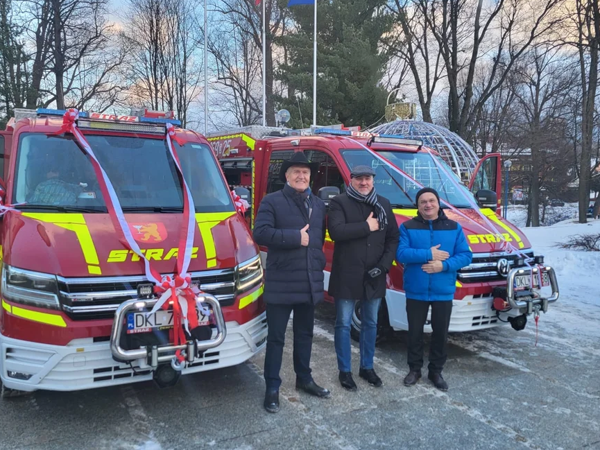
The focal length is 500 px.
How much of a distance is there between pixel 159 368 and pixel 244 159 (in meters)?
5.89

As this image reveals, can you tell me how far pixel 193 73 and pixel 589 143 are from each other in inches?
856

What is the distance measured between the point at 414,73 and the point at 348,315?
22.6 m

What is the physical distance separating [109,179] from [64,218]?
0.59 metres

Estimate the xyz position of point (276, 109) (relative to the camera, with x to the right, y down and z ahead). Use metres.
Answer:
(-1.16, -5.66, 24.76)

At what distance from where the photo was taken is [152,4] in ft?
91.8

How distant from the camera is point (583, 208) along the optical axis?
2560cm

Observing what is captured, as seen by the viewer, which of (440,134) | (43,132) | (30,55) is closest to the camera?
(43,132)

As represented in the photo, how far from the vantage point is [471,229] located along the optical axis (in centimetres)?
520

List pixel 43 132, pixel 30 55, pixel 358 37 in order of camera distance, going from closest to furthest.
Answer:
pixel 43 132
pixel 358 37
pixel 30 55

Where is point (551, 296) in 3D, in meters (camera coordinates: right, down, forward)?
(2.56, 0.73, 5.08)

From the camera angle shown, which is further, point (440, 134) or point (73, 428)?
point (440, 134)

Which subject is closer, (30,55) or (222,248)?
(222,248)

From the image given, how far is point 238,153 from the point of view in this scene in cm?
929

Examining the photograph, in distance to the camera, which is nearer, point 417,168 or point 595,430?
point 595,430

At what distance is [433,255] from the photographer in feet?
14.0

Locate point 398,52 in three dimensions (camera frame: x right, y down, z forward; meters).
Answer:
(4.76, -8.34, 24.33)

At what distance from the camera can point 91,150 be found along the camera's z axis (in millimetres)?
4479

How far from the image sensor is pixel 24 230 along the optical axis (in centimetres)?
366

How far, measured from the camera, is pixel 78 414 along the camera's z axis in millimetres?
3841

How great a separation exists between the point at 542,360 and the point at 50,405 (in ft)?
15.3

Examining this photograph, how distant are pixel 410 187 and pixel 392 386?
7.93ft

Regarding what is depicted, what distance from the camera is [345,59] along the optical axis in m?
21.4
